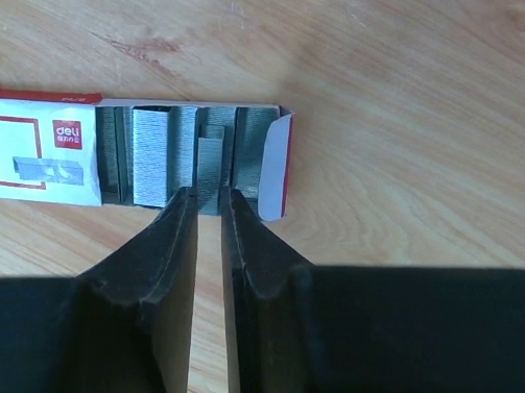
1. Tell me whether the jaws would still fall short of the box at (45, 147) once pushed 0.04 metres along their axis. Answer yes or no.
No.
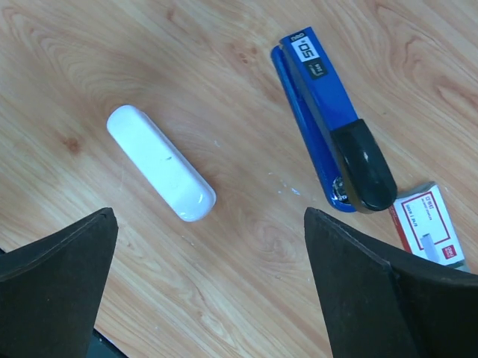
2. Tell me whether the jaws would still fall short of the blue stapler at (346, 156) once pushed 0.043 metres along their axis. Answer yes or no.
Yes.
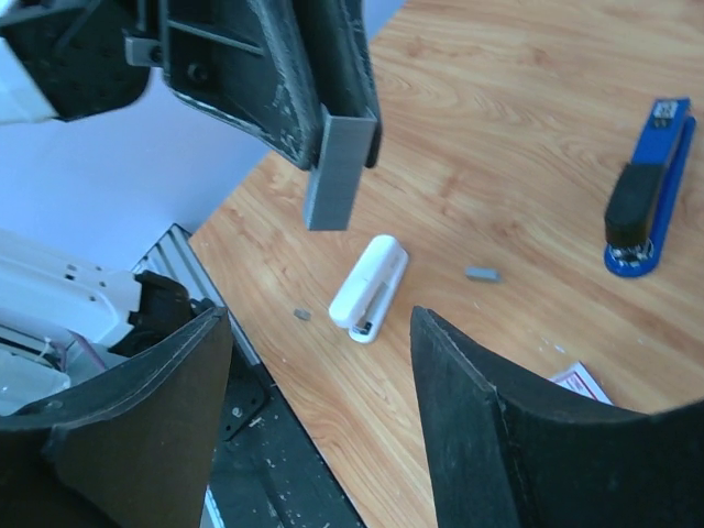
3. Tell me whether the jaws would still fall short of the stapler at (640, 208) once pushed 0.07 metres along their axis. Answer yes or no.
Yes.
